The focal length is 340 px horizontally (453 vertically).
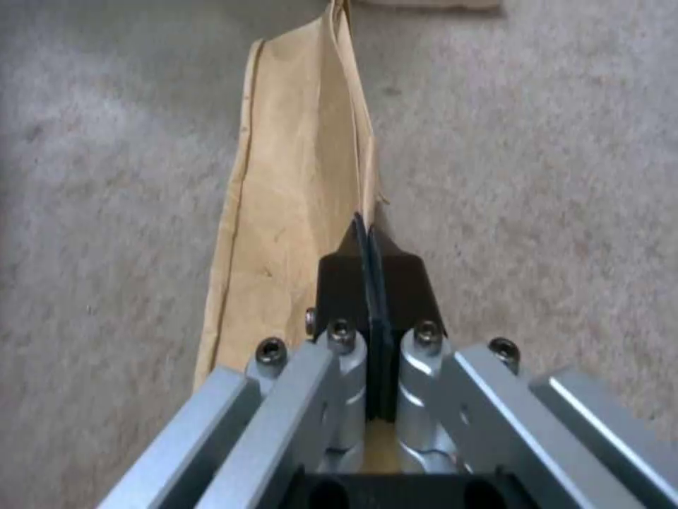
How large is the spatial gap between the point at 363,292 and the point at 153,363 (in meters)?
0.105

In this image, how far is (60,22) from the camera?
0.266 meters

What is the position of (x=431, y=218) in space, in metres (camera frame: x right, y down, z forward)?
(0.051, -0.015, 0.195)

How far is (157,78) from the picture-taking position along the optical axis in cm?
24.2

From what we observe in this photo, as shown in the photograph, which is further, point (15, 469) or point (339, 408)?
point (15, 469)

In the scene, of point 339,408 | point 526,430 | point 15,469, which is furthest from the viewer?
point 15,469

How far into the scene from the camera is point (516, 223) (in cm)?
19.4

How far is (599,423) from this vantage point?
0.068 metres

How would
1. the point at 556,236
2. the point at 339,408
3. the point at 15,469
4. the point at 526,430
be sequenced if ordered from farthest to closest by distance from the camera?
the point at 556,236 → the point at 15,469 → the point at 339,408 → the point at 526,430

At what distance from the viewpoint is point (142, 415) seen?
0.470 feet

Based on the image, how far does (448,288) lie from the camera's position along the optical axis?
17.5 centimetres

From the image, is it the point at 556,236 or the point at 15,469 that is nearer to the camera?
the point at 15,469

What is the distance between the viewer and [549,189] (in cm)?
20.5

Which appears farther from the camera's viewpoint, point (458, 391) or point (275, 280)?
point (275, 280)

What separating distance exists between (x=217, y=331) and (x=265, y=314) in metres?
0.023

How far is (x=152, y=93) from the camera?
0.235 metres

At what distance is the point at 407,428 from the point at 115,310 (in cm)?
14.5

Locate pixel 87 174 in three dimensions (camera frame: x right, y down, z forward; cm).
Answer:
(-15.1, -3.5, 20.1)

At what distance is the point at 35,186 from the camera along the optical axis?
19.5cm

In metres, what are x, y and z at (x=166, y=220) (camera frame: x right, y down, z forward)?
(-0.097, -0.014, 0.189)

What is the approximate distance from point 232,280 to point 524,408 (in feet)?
0.445

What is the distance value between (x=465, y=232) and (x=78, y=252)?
208 millimetres

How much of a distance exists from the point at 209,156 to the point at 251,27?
0.372 feet
